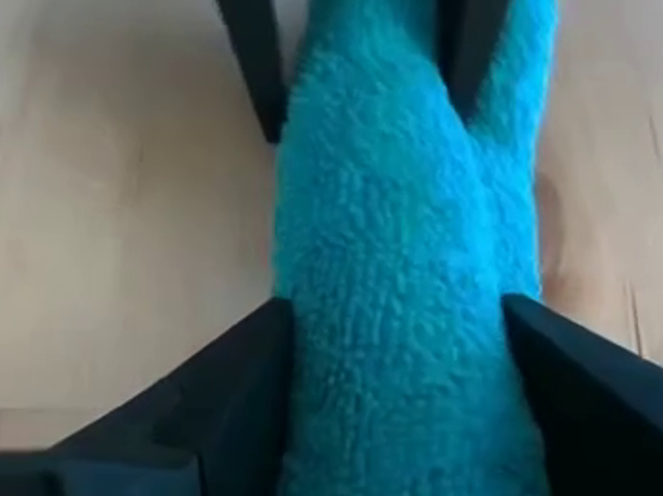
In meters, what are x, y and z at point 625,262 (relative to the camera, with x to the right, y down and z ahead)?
(0.063, 0.003, 0.132)

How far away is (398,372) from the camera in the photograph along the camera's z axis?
9.1 centimetres

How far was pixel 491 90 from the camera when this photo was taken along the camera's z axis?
0.430 feet

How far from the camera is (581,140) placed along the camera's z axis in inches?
5.70

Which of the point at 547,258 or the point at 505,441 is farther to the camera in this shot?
the point at 547,258

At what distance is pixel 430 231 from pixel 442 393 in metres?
0.027

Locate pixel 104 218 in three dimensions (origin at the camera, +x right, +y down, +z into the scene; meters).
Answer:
(-0.047, -0.006, 0.128)

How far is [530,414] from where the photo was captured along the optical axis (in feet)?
0.301

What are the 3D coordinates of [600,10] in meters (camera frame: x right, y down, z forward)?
(0.074, -0.065, 0.165)

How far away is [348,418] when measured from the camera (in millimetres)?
89

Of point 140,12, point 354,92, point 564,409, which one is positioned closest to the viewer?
point 564,409

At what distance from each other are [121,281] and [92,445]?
67 mm

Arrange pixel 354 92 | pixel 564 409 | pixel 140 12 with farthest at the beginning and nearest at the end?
1. pixel 140 12
2. pixel 354 92
3. pixel 564 409

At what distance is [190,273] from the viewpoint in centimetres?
12.6

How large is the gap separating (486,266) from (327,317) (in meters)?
0.029

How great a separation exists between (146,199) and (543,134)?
9.2 centimetres

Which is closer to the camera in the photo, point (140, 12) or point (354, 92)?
point (354, 92)

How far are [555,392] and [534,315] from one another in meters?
0.014

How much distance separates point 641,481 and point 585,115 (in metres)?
0.104

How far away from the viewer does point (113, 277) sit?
0.406 feet

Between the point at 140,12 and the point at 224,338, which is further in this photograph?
the point at 140,12

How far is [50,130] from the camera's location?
13.6cm

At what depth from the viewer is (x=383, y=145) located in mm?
109
